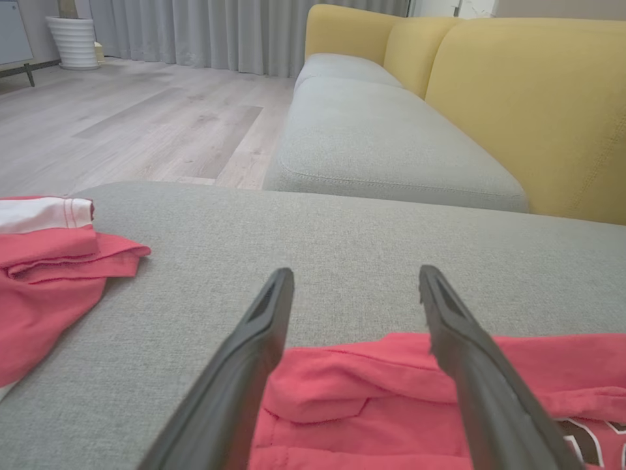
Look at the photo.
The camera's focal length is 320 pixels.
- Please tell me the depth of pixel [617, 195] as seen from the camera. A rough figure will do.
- ~54 cm
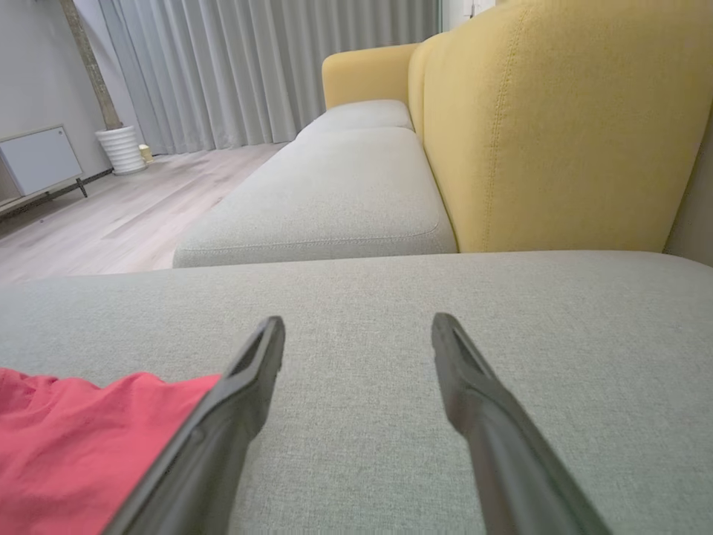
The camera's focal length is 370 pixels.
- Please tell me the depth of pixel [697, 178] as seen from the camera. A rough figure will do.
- ~52 cm
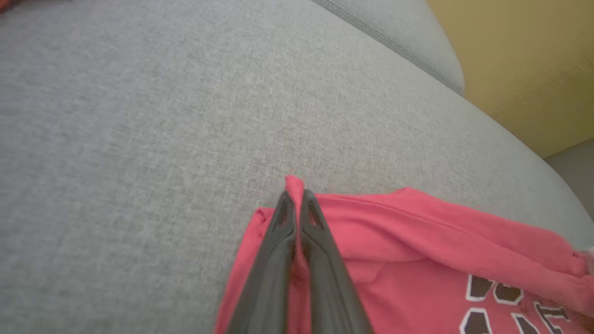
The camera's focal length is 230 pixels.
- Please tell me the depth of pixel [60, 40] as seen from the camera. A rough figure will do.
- ~10 cm
